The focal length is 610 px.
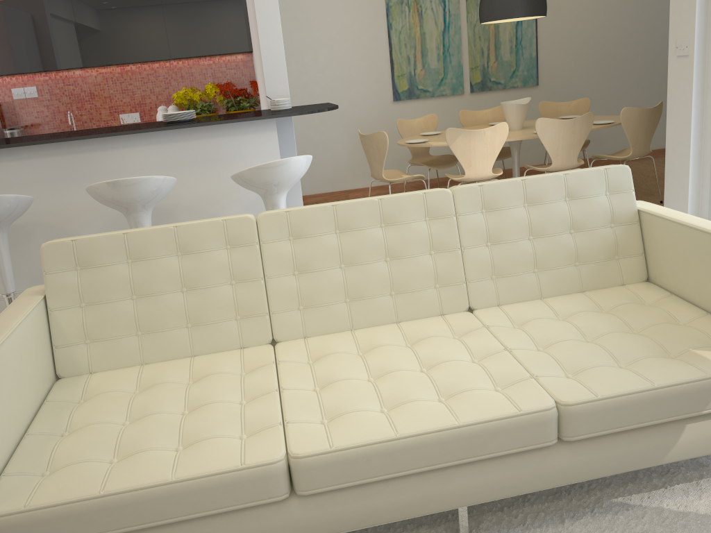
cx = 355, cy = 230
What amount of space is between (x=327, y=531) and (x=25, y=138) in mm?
3097

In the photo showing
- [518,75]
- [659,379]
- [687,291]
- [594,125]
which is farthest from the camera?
[518,75]

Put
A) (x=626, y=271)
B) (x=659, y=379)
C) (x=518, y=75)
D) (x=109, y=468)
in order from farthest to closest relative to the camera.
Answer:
(x=518, y=75), (x=626, y=271), (x=659, y=379), (x=109, y=468)

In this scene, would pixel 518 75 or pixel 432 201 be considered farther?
pixel 518 75

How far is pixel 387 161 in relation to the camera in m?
7.03

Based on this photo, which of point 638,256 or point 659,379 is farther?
point 638,256

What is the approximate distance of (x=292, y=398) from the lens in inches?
76.3

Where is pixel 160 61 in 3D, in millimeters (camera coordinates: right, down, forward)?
(-2014, -1740, 6334)

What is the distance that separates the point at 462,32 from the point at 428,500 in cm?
597

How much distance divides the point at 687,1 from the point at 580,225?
242 centimetres

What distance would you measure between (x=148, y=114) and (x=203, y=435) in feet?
17.4

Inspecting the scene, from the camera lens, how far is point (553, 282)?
250 centimetres

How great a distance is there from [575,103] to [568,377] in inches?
201

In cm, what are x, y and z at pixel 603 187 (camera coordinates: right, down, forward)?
(103, -18, 256)

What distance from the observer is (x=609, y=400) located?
5.84 feet

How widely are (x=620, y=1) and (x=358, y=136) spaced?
11.2 ft

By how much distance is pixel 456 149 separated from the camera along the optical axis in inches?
194

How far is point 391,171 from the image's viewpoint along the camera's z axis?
5715mm

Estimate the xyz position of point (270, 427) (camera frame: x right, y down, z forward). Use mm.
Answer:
(-248, 577, 1795)

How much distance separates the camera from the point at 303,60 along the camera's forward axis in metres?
6.60

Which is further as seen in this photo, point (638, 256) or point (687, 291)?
point (638, 256)

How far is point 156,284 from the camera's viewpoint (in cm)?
228

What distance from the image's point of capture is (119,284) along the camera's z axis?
226 cm
